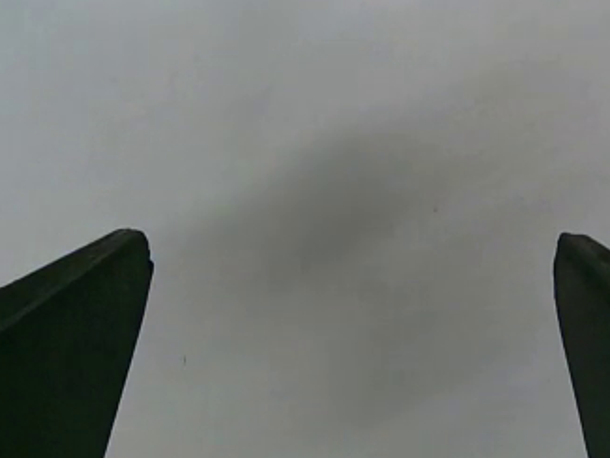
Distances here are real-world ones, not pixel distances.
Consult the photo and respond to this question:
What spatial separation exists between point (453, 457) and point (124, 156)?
219mm

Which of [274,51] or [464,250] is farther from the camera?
[464,250]

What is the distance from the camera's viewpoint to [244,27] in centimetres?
30.7

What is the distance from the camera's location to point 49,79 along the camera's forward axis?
0.314 m

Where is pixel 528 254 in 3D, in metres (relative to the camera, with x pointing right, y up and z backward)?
(0.106, -0.012, -0.342)

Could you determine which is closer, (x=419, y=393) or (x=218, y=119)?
(x=218, y=119)

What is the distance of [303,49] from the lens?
0.310 meters

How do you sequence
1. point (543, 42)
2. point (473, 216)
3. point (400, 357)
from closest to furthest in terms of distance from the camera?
point (543, 42)
point (473, 216)
point (400, 357)

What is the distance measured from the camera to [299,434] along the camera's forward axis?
1.223 ft

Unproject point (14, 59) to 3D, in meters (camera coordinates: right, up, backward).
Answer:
(-0.120, 0.071, -0.311)

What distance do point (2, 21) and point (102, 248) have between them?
0.689ft

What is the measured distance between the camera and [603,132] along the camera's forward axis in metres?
0.322

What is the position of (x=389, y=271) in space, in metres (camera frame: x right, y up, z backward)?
(0.040, -0.019, -0.344)

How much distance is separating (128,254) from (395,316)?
0.733ft

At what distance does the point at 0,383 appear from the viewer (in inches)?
3.94

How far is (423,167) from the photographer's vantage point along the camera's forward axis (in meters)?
0.327

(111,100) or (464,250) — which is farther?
(464,250)

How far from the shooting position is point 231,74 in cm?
31.3

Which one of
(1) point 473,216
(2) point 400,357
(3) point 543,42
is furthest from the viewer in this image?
(2) point 400,357

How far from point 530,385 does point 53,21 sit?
0.277 m

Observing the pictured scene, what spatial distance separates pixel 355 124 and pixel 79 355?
21.5cm

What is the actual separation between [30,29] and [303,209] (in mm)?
136

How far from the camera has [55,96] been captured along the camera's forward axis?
31.7 cm
